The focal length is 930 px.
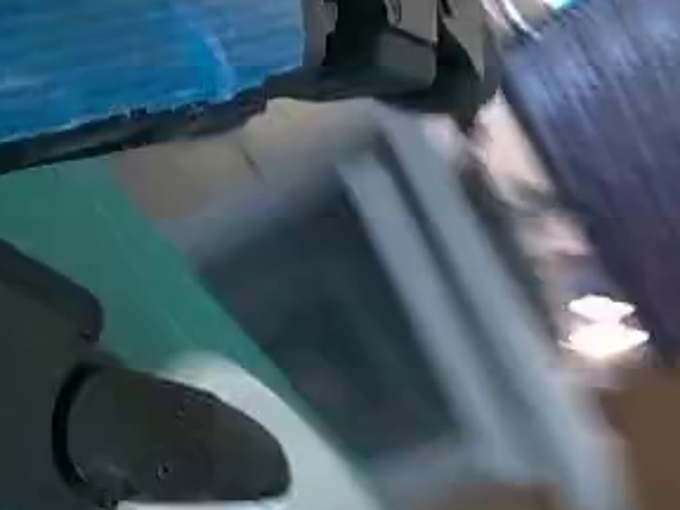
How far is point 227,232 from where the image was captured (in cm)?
166.2

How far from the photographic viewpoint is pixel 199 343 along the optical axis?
492mm

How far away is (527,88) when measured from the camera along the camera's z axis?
1658 millimetres

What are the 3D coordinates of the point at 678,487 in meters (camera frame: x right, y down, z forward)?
(1.544, 1.061, 4.176)

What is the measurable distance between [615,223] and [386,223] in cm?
43.5

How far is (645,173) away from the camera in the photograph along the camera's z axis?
1593mm

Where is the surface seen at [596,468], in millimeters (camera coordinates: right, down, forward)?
(390, 326, 1399)

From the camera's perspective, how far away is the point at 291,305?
1659 millimetres

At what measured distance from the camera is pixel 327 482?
0.428m

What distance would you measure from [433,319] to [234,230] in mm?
438

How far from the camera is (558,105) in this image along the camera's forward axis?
1645 mm

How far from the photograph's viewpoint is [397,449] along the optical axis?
1.654 metres

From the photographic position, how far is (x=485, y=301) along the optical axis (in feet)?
4.464

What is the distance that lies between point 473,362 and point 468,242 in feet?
0.591

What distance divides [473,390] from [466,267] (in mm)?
184

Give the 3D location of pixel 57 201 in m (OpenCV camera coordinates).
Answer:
(-0.130, -0.024, 0.429)

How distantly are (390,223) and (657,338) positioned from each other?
0.513 meters
